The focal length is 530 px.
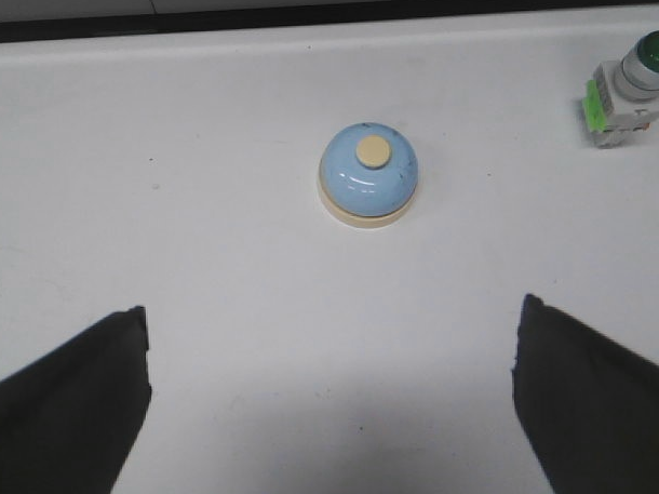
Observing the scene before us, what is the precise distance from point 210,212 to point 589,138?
253 millimetres

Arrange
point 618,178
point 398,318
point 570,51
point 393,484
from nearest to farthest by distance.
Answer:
point 393,484 → point 398,318 → point 618,178 → point 570,51

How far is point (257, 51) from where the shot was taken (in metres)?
0.369

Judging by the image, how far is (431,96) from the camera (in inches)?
14.19

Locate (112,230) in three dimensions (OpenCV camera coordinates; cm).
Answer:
(-13.2, -1.0, 32.6)

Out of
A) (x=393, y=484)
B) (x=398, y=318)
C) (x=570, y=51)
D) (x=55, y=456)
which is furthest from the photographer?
(x=570, y=51)

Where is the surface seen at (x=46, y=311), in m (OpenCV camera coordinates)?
(-0.162, 0.037, 0.310)

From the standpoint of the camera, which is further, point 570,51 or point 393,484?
point 570,51

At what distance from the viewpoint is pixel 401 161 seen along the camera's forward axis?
0.306m

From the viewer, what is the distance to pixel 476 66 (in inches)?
14.48

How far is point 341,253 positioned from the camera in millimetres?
326

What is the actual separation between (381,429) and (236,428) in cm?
7.9

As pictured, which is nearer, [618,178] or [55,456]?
[55,456]

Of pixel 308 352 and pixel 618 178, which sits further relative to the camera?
pixel 618 178

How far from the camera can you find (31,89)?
35.4cm

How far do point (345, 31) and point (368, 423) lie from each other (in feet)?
0.863

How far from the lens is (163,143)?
1.130 ft

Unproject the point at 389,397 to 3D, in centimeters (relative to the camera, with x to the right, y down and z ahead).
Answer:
(3.3, 8.3, 30.0)

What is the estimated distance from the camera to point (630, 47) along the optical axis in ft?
1.222

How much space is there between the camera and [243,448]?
0.291 meters

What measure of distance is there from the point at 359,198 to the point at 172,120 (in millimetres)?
141

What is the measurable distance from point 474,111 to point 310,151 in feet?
0.380

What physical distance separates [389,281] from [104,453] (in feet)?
0.810
